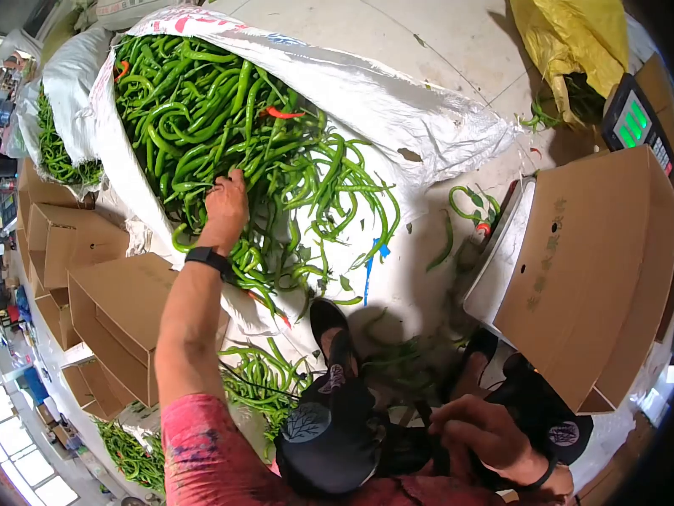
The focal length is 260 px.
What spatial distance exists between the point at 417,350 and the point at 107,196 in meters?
1.163

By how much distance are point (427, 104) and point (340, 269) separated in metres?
0.413

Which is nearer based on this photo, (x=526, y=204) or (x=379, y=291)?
(x=526, y=204)

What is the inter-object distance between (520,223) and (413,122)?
34.0cm

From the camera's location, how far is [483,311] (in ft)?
1.588

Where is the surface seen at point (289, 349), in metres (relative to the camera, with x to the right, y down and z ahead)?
(-0.124, 0.262, 0.660)

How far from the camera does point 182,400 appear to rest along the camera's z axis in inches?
7.62

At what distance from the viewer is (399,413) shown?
62.1 centimetres

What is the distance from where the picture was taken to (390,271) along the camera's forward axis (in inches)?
23.70

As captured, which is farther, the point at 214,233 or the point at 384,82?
the point at 214,233

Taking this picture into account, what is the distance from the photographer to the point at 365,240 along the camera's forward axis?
589mm

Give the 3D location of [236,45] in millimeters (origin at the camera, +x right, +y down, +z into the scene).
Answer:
(-141, -308, 270)

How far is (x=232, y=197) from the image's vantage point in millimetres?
402

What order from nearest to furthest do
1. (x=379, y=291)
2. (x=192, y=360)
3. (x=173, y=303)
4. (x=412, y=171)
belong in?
1. (x=192, y=360)
2. (x=173, y=303)
3. (x=412, y=171)
4. (x=379, y=291)

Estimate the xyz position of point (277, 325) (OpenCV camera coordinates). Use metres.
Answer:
(-0.150, 0.190, 0.641)

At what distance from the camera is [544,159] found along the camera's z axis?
49.5 centimetres

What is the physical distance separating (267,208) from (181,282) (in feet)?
1.024

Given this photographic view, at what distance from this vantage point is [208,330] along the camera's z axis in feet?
0.919

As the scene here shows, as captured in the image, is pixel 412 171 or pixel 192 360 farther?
pixel 412 171

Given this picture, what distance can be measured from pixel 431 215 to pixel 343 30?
55.5cm

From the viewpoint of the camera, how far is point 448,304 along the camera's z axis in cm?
58.9

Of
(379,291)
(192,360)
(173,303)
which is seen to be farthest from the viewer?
(379,291)

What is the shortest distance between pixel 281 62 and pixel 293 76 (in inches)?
1.15
